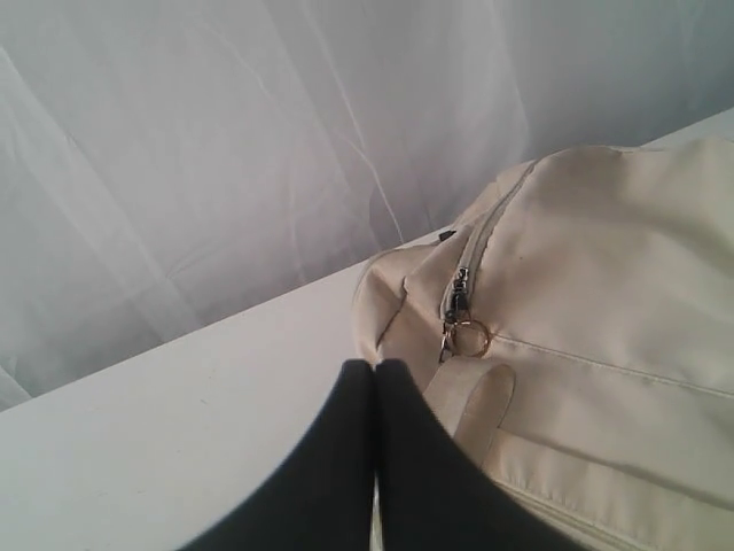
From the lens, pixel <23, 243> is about 67.1 cm away.
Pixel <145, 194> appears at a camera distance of 67.3 cm.
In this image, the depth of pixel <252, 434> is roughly 51.7 cm.
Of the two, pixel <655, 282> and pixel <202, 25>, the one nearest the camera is pixel <655, 282>.
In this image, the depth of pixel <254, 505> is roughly 6.8 cm.
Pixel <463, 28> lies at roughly 65.5 cm from the camera.
